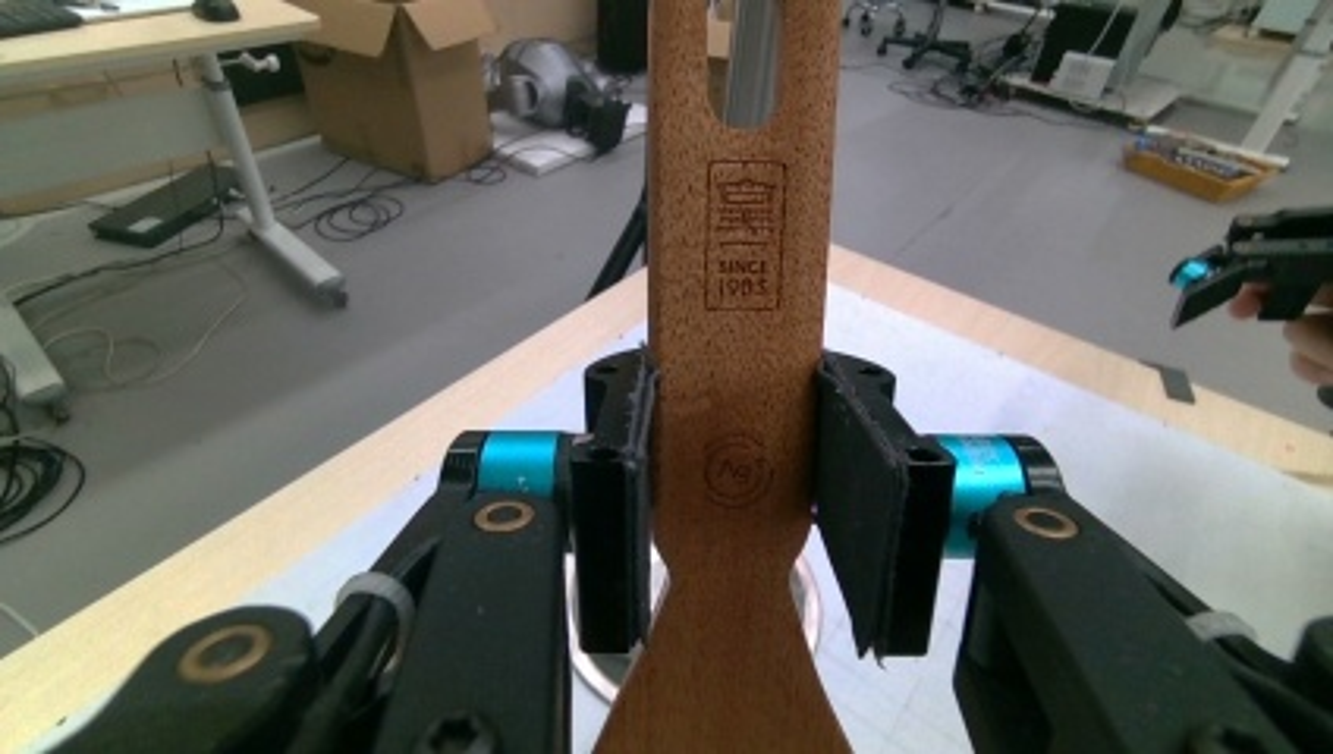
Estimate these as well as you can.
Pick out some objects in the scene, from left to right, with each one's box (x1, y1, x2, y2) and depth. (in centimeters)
- white desk: [0, 0, 346, 412]; 148.3 cm
- black flat box: [88, 167, 239, 248]; 201.6 cm
- cardboard box: [296, 0, 494, 182]; 206.8 cm
- office chair: [877, 0, 971, 72]; 361.5 cm
- shallow wooden box: [1122, 145, 1273, 204]; 256.1 cm

